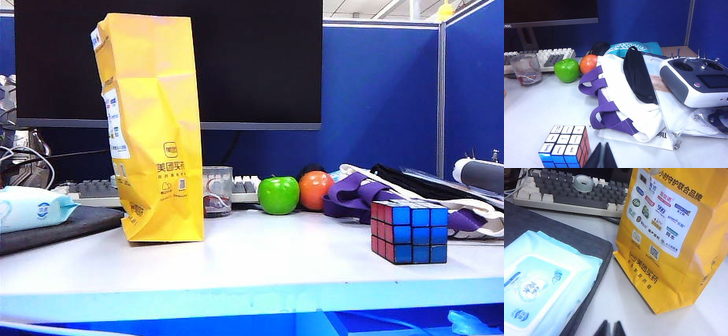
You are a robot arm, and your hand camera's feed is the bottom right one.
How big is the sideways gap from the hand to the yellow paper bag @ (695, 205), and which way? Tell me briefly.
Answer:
79 mm to the right or so.
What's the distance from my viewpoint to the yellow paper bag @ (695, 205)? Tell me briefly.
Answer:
Close to 263 mm.
